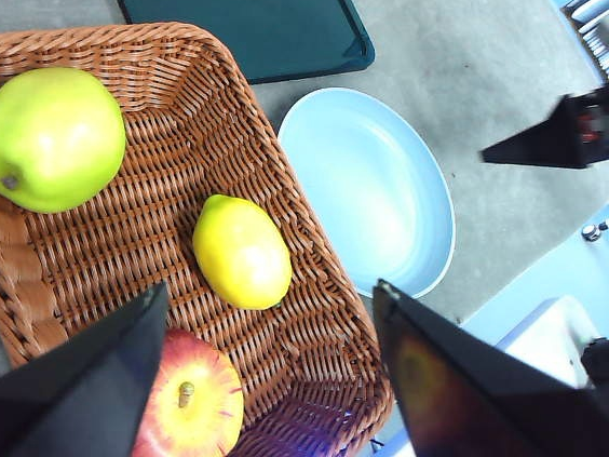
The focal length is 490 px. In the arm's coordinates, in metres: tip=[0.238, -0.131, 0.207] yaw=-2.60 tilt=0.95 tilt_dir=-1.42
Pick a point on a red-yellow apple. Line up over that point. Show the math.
Red-yellow apple: pixel (189, 407)
Where the gripper would land: (109, 387)
Error right in the image ≈ 0.024 m
Error up in the image ≈ -0.017 m
Image right, in the arm's axes = (cos(yaw), sin(yaw)) = (cos(-2.60), sin(-2.60)) = (-0.857, -0.516)
Image up, in the arm's axes = (-sin(yaw), cos(yaw)) = (0.516, -0.857)
Move = error right × image right + error up × image up = 0.024 × (-0.857, -0.516) + (-0.017) × (0.516, -0.857) = (-0.029, 0.002) m
Target = tip + move = (0.238, -0.131) + (-0.029, 0.002) = (0.209, -0.129) m
Distance to move = √((-0.029)² + 0.002²) = 0.029 m
Lined up already (within 0.02 m)? 0.029 ≥ 0.02, so no
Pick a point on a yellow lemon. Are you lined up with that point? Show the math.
Yellow lemon: pixel (242, 251)
Where the gripper would land: (109, 387)
Error right in the image ≈ 0.054 m
Error up in the image ≈ 0.072 m
Image right, in the arm's axes = (cos(yaw), sin(yaw)) = (cos(-2.60), sin(-2.60)) = (-0.857, -0.516)
Image up, in the arm's axes = (-sin(yaw), cos(yaw)) = (0.516, -0.857)
Move = error right × image right + error up × image up = 0.054 × (-0.857, -0.516) + 0.072 × (0.516, -0.857) = (-0.009, -0.090) m
Target = tip + move = (0.238, -0.131) + (-0.009, -0.090) = (0.229, -0.221) m
Distance to move = √((-0.009)² + (-0.090)²) = 0.090 m
Lined up (within 0.02 m)? 0.090 ≥ 0.02, so no
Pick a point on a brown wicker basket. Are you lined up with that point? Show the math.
Brown wicker basket: pixel (187, 144)
Where the gripper would land: (109, 387)
Error right in the image ≈ 0.029 m
Error up in the image ≈ 0.173 m
Image right, in the arm's axes = (cos(yaw), sin(yaw)) = (cos(-2.60), sin(-2.60)) = (-0.857, -0.516)
Image up, in the arm's axes = (-sin(yaw), cos(yaw)) = (0.516, -0.857)
Move = error right × image right + error up × image up = 0.029 × (-0.857, -0.516) + 0.173 × (0.516, -0.857) = (0.064, -0.163) m
Target = tip + move = (0.238, -0.131) + (0.064, -0.163) = (0.302, -0.294) m
Distance to move = √(0.064² + (-0.163)²) = 0.175 m
Lined up (within 0.02 m)? 0.175 ≥ 0.02, so no
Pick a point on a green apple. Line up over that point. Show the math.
Green apple: pixel (51, 139)
Where the gripper would land: (109, 387)
Error right in the image ≈ -0.061 m
Error up in the image ≈ 0.103 m
Image right, in the arm's axes = (cos(yaw), sin(yaw)) = (cos(-2.60), sin(-2.60)) = (-0.857, -0.516)
Image up, in the arm's axes = (-sin(yaw), cos(yaw)) = (0.516, -0.857)
Move = error right × image right + error up × image up = -0.061 × (-0.857, -0.516) + 0.103 × (0.516, -0.857) = (0.105, -0.057) m
Target = tip + move = (0.238, -0.131) + (0.105, -0.057) = (0.343, -0.188) m
Distance to move = √(0.105² + (-0.057)²) = 0.119 m
Lined up already (within 0.02 m)? 0.119 ≥ 0.02, so no
